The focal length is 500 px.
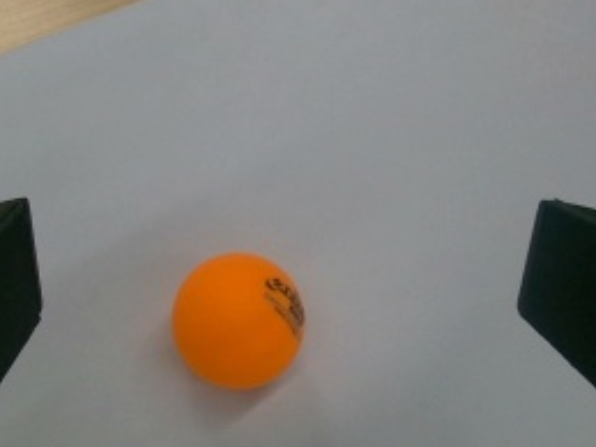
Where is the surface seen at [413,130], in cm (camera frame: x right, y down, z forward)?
(5.1, -4.2, 23.3)

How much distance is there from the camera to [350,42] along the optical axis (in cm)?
24.8

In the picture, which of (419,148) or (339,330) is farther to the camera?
(419,148)

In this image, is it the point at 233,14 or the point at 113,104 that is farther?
the point at 233,14

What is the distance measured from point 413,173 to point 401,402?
0.09 m

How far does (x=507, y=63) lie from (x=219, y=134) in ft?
0.53

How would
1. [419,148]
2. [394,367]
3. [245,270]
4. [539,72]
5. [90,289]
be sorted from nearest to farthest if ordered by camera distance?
1. [245,270]
2. [90,289]
3. [394,367]
4. [419,148]
5. [539,72]

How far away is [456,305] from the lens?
0.20 m

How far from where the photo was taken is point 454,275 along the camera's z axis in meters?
0.21

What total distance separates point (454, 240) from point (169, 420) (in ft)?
0.43

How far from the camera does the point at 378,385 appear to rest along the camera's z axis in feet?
0.58

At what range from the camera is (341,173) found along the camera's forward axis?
212 millimetres

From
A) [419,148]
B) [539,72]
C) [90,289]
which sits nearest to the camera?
[90,289]

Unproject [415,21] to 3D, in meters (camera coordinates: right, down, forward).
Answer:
(0.060, -0.105, 0.267)

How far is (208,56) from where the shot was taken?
0.720 ft

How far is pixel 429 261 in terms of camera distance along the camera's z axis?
205mm

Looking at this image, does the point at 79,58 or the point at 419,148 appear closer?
the point at 79,58

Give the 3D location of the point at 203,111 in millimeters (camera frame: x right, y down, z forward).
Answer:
(-40, -47, 205)

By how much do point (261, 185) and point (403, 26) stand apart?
0.419 ft

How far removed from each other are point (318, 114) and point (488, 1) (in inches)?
5.54

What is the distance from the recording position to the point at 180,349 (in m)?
0.14

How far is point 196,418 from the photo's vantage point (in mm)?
155

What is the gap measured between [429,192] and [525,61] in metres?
0.11
